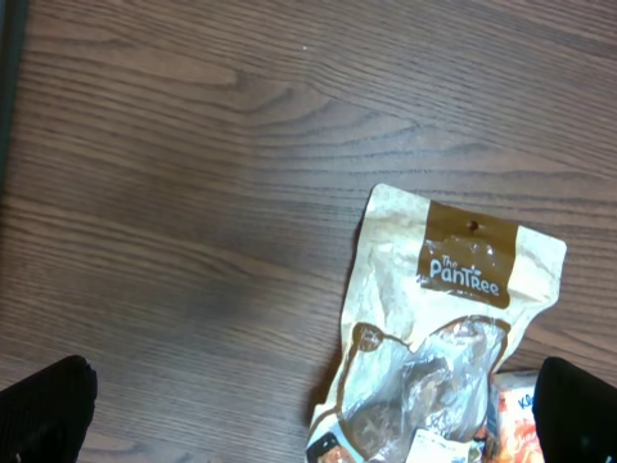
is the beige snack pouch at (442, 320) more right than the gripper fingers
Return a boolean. True
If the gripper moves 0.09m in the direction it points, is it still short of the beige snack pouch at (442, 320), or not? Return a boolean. True
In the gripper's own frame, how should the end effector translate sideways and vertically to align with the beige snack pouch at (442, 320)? 0.093m to the right, 0.110m down
